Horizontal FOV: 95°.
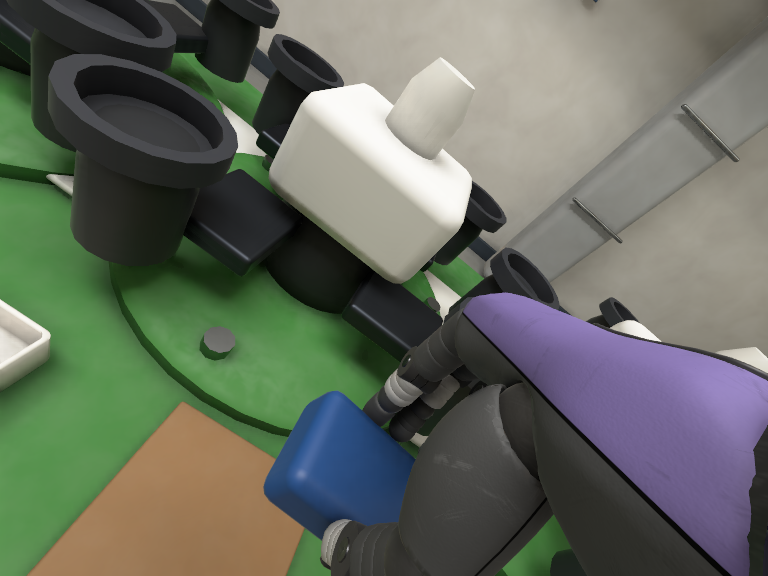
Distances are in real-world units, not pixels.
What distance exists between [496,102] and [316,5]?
1.694 meters

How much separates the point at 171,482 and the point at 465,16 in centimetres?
336.7

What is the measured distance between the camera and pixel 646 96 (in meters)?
2.659

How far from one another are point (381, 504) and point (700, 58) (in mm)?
3629

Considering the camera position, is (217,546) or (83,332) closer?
(217,546)

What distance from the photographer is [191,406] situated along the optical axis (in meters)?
0.435

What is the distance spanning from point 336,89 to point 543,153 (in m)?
3.086

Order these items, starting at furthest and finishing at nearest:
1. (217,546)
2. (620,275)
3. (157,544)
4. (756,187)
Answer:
(620,275)
(756,187)
(217,546)
(157,544)

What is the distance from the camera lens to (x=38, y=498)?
323 mm

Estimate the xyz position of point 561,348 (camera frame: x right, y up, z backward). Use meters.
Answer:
(0.038, -0.013, -0.075)

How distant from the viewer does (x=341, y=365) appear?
575 mm

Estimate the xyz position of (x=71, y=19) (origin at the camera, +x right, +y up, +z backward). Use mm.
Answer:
(-305, 262, -345)

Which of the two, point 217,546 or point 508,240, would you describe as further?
point 508,240

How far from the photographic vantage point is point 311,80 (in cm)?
64.9

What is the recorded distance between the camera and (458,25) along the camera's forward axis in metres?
2.743

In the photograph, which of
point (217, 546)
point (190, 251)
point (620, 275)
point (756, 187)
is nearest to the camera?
point (217, 546)

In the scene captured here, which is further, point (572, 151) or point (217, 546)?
point (572, 151)

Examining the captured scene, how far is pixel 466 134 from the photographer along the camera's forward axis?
3129 mm

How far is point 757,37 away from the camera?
6.841 ft

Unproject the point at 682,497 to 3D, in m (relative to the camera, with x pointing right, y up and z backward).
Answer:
(0.038, -0.026, -0.045)

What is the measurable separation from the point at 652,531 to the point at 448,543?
0.044 meters

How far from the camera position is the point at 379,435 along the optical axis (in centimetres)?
17.0

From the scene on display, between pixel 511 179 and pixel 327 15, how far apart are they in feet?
6.868
